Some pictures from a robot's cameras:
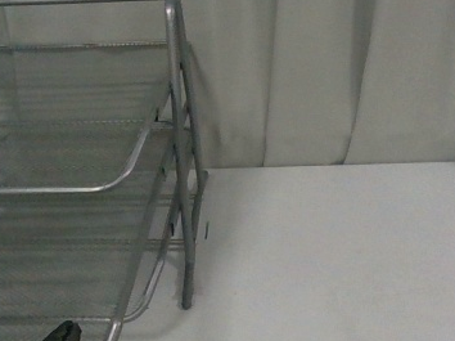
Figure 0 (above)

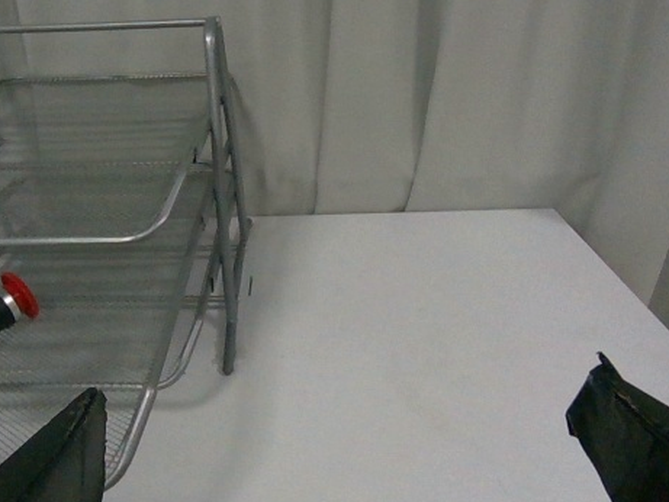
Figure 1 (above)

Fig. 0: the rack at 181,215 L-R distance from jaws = 6 centimetres left
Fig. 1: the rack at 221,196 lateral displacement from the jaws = 5 centimetres left
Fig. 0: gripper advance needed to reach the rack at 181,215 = 38 centimetres
